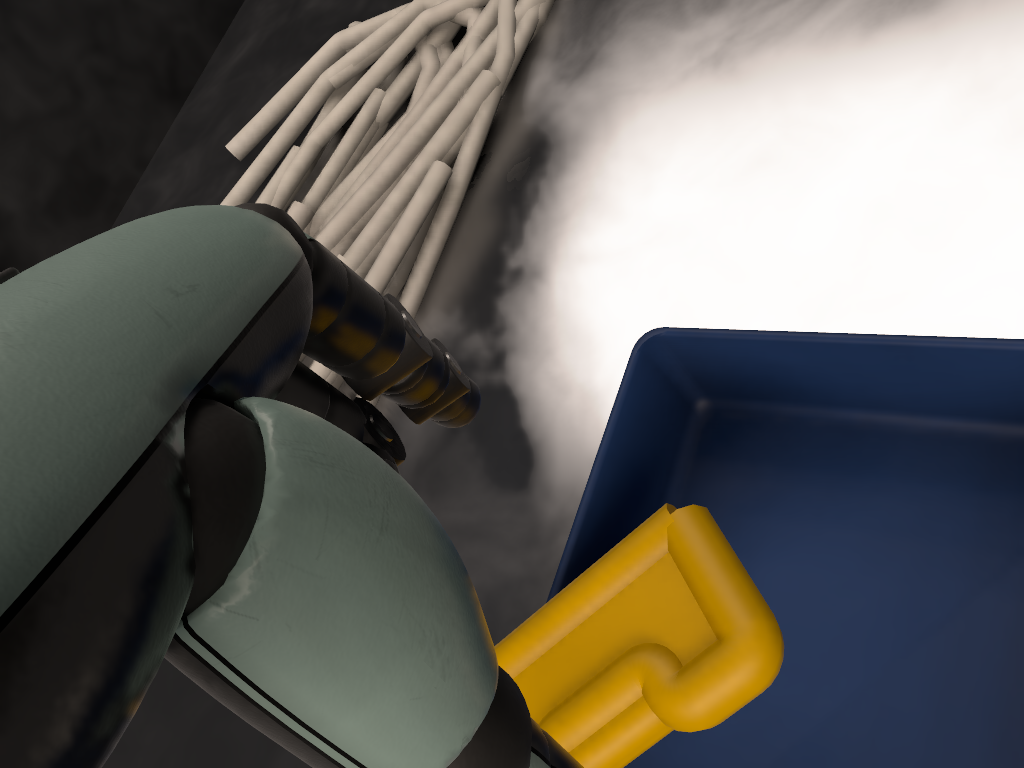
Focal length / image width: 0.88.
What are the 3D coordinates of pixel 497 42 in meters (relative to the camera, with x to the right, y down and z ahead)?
(-0.009, -0.201, 0.537)

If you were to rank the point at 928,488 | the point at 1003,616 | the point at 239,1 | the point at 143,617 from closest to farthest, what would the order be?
the point at 143,617, the point at 1003,616, the point at 928,488, the point at 239,1

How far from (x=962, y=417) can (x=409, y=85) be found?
0.416 meters

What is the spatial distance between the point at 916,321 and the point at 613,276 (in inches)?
5.43

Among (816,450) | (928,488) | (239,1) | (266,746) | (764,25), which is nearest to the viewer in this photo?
(928,488)

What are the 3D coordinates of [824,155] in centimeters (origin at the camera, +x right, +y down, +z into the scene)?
(13.4, -9.8, 38.9)

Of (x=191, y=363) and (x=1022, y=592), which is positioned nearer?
(x=191, y=363)

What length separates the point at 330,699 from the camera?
0.092m

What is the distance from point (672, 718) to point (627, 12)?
41.1cm

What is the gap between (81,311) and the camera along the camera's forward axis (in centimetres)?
8.5

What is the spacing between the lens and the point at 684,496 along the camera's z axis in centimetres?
34.1

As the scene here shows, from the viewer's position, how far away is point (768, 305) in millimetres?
368

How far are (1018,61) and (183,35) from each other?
3.444 ft

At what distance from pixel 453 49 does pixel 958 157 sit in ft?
1.120

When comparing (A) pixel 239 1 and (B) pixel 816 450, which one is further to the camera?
(A) pixel 239 1

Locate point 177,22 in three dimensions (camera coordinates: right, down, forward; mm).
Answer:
(-420, -454, 1143)

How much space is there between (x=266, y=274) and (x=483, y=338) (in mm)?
336

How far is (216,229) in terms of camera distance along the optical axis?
0.375 feet

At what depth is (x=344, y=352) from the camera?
0.161m

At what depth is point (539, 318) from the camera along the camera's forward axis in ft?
1.426

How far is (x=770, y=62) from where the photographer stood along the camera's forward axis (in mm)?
433

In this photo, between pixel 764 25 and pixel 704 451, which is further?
pixel 764 25

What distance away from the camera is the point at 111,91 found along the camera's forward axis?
3.554ft
